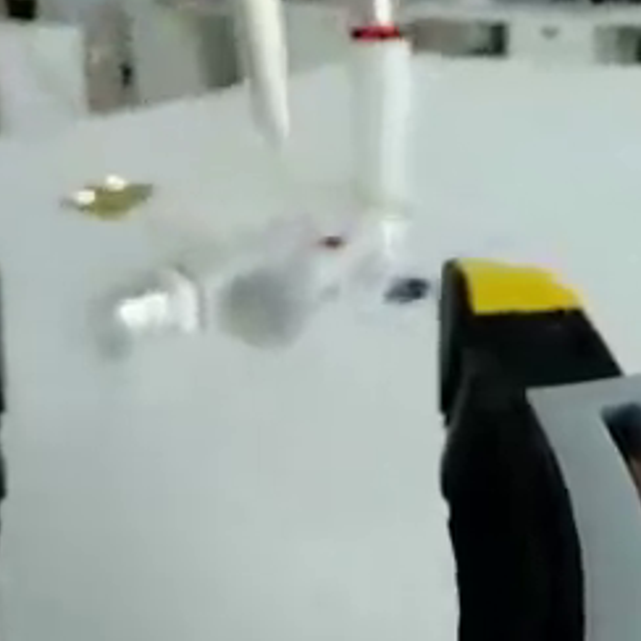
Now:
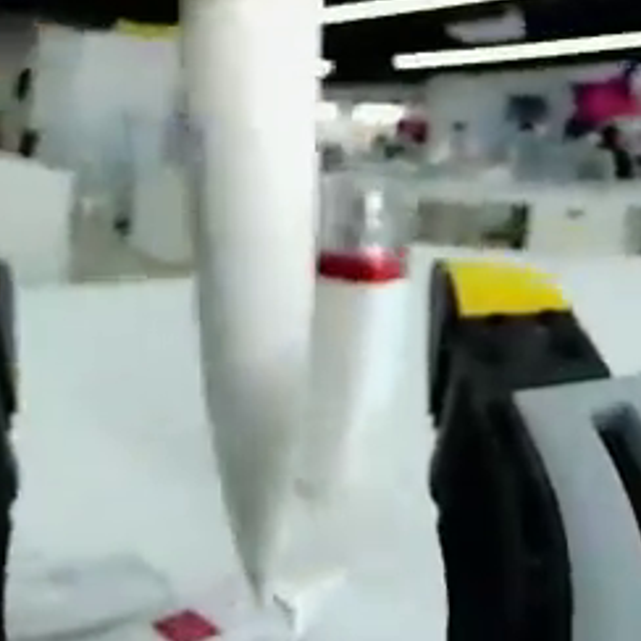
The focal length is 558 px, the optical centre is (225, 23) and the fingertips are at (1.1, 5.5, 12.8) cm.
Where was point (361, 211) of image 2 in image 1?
out of view
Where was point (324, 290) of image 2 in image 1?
[351, 53]
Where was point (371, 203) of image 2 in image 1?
out of view
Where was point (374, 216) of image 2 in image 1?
out of view
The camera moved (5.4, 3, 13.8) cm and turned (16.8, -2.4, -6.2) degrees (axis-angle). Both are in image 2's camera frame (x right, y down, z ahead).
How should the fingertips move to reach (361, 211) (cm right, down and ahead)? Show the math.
In image 1: out of view, so can't triangulate
Estimated depth: about 22.6 cm
Right of the camera: about 5.9 cm
Down from the camera: about 8.1 cm
Offset = (right, down, depth) - fingertips = (5.9, 8.1, 22.6) - (1.1, 5.5, 12.8) = (4.8, 2.6, 9.8) cm
Between the fingers? no
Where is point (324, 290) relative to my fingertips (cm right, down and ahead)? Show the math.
In image 1: (351, 53)
Lens distortion: too large to triangulate
Estimated depth: about 21.6 cm
Right of the camera: about 4.2 cm
Down from the camera: about 11.4 cm
Offset = (right, down, depth) - fingertips = (4.2, 11.4, 21.6) - (1.1, 5.5, 12.8) = (3.1, 5.9, 8.8) cm
Between the fingers? no
